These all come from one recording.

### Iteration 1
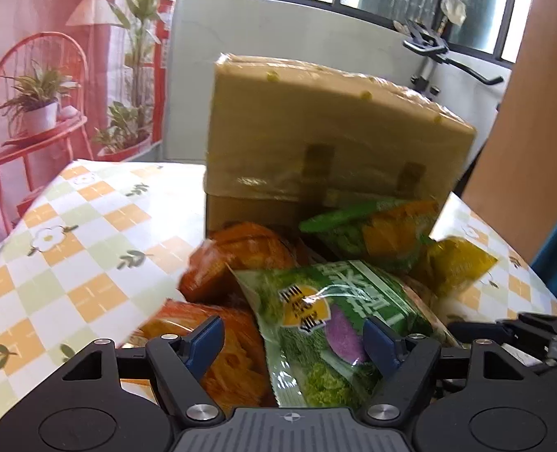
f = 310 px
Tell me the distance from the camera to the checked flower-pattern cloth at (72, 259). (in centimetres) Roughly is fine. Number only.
32
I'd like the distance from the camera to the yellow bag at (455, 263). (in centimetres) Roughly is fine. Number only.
30
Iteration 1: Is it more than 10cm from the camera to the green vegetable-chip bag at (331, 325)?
Yes.

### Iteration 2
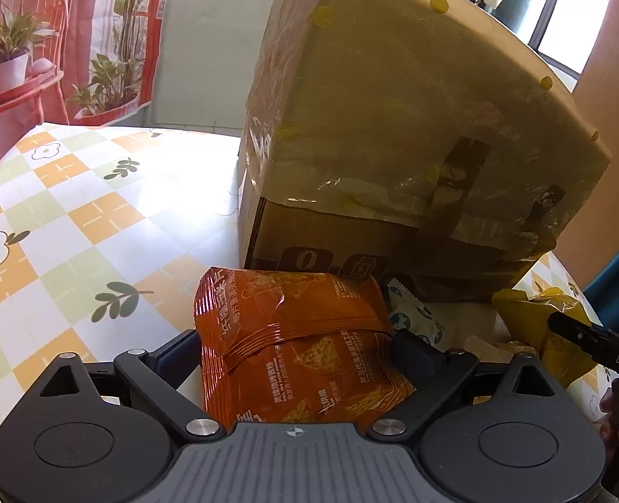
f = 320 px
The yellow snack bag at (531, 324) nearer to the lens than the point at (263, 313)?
No.
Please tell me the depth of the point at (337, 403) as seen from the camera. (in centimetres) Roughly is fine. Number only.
12
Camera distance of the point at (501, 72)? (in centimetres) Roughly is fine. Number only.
13

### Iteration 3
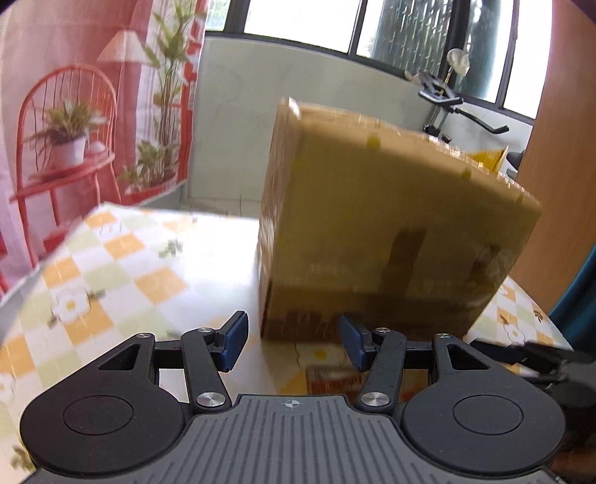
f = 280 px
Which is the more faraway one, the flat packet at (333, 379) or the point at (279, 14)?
point at (279, 14)
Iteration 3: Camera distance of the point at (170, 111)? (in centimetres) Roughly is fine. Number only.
103
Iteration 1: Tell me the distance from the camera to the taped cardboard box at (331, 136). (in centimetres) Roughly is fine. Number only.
29
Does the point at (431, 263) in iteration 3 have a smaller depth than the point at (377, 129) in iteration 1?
Yes.
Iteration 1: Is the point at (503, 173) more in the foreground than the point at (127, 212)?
No.
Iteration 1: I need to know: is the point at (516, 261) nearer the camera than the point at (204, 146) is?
Yes.
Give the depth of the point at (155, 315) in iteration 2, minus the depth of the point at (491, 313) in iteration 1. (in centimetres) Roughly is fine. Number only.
-16
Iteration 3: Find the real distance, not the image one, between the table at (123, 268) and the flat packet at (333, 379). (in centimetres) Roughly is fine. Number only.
30
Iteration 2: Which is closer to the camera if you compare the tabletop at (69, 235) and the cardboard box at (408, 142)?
cardboard box
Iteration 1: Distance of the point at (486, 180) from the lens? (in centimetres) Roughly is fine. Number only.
64
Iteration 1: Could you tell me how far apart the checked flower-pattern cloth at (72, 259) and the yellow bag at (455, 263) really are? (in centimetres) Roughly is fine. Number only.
45
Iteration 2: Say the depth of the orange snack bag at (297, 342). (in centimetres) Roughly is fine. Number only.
13
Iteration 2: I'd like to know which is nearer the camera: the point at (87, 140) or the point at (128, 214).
point at (128, 214)
